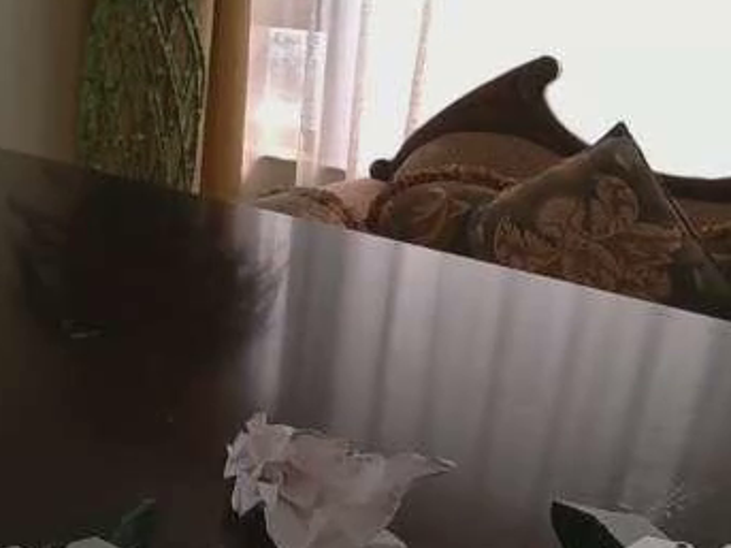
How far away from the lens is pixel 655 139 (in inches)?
84.67

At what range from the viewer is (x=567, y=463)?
0.278 metres

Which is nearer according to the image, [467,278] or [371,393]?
[371,393]

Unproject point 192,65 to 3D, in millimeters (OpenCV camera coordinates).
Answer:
(-418, -504, 2021)

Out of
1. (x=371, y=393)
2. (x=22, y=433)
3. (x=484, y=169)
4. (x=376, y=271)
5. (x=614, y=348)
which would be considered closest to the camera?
(x=22, y=433)

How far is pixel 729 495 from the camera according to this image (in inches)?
10.59

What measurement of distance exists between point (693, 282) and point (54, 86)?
7.171ft

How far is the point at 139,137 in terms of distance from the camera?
2027 millimetres

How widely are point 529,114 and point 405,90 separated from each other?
811 millimetres

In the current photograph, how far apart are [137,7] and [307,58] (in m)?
0.732

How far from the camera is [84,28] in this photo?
108.53 inches

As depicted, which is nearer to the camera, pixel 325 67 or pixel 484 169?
pixel 484 169

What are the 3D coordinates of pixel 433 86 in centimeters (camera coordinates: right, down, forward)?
(19.0, -52.8, 240.1)

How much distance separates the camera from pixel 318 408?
296 millimetres

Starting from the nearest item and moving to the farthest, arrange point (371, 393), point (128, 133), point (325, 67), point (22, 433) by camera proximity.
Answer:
point (22, 433) < point (371, 393) < point (128, 133) < point (325, 67)

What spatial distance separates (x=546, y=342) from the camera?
14.94 inches

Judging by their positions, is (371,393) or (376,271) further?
(376,271)

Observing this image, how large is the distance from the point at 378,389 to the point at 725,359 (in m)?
0.171

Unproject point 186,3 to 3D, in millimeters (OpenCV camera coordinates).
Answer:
(-416, -627, 1946)

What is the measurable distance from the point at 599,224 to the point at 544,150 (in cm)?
38.2

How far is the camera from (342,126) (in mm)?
2587

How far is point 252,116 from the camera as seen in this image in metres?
2.706

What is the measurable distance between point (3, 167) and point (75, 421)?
39.9 cm
